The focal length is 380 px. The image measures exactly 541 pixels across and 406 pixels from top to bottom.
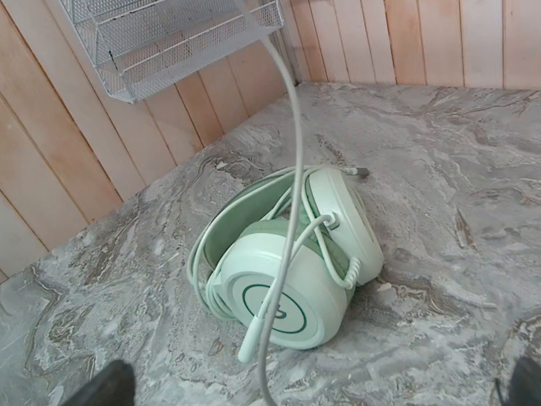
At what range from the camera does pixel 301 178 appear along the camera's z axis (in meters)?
0.316

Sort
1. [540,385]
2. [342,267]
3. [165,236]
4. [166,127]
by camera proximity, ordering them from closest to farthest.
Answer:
[540,385], [342,267], [165,236], [166,127]

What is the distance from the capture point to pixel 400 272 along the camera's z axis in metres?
0.335

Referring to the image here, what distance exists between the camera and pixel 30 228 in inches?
27.39

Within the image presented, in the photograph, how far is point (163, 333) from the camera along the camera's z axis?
15.57 inches

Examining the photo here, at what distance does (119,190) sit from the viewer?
0.763 metres

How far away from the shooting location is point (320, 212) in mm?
293

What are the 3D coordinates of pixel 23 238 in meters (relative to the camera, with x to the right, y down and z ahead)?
(-0.399, 0.049, 0.693)

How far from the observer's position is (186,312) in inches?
16.00

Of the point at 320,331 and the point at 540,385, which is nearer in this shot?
the point at 540,385

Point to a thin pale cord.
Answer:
(298,136)

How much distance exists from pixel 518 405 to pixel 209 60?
653mm

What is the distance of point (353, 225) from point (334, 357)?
3.80 inches

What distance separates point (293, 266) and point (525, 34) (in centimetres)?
49.2

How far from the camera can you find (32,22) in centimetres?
62.2

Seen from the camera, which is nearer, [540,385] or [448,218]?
[540,385]

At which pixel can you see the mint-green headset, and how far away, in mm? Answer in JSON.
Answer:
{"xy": [290, 295], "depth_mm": 270}

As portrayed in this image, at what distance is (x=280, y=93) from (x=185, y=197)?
0.426 m

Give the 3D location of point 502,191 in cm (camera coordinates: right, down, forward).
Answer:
(23.5, -1.1, 35.8)
